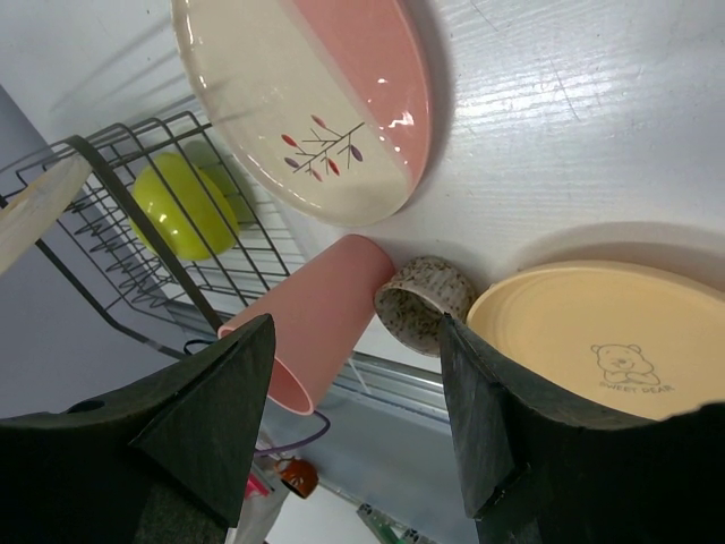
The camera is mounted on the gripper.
<question>how far away is the yellow-orange plate at (602, 341) from the camera in this shot
Answer in cm.</question>
<answer>28 cm</answer>
<question>how much to nudge the hand left or right for the pink cup at (313, 330)
Answer in cm.</question>
<answer>left: 3 cm</answer>
<question>Can the camera see the cream-and-pink plate right now?</question>
<answer>yes</answer>
